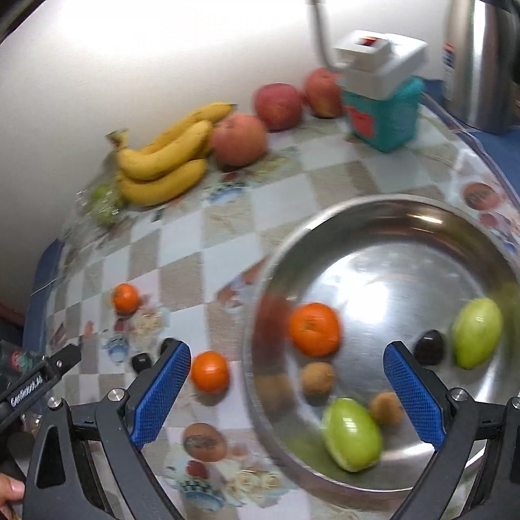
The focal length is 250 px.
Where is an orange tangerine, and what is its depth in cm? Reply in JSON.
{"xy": [313, 328], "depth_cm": 16.5}
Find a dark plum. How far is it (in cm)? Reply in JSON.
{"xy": [429, 349], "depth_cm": 14.7}
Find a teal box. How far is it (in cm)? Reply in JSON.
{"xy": [382, 112], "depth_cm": 19.6}
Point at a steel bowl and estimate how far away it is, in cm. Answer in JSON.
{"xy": [399, 208], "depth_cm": 18.7}
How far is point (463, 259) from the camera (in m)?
0.172
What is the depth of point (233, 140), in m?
0.259
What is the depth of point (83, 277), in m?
0.329
